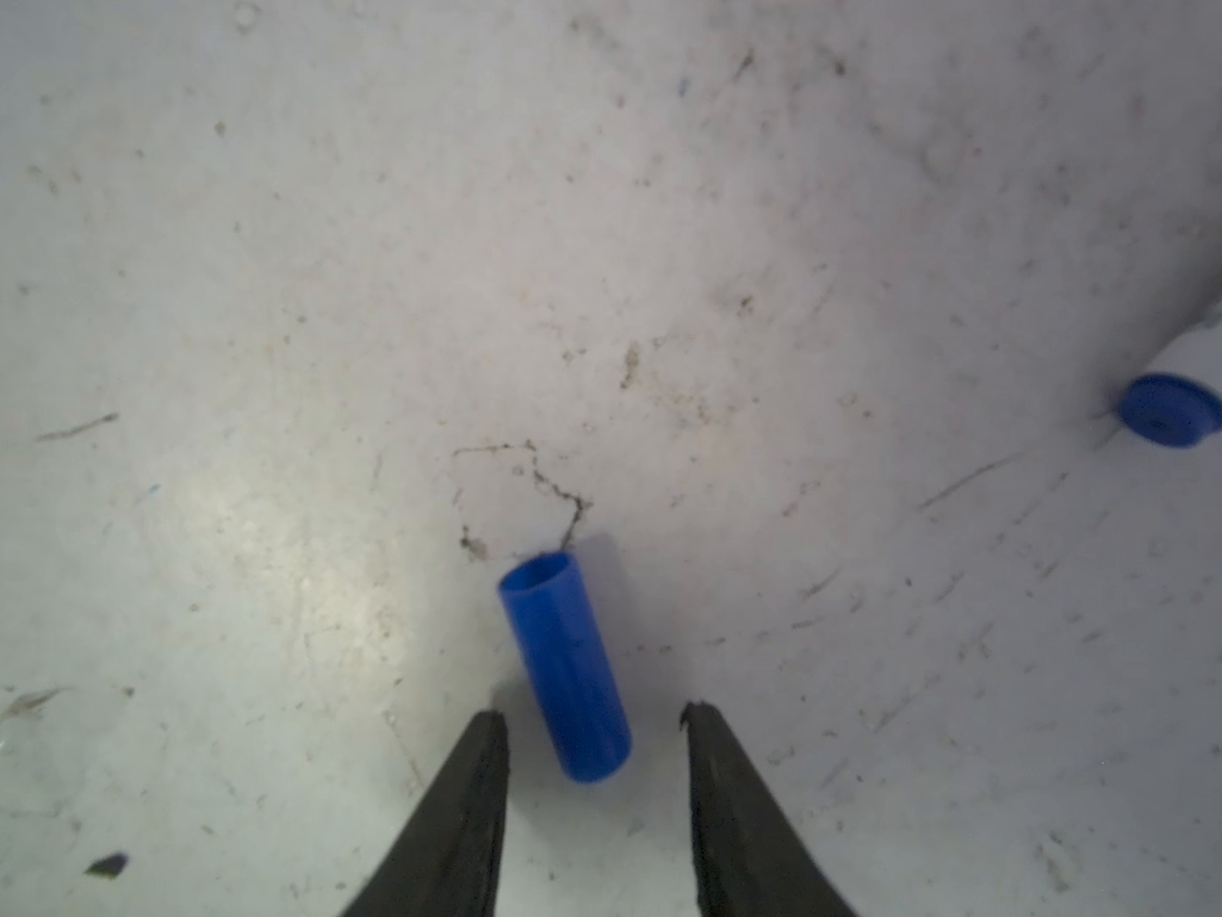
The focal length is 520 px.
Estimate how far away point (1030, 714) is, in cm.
10.6
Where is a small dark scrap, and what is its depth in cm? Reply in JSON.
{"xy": [108, 866], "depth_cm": 9.4}
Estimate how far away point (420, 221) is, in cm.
8.5
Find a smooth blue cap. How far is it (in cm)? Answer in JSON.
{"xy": [542, 592], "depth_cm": 8.5}
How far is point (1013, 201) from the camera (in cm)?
9.3
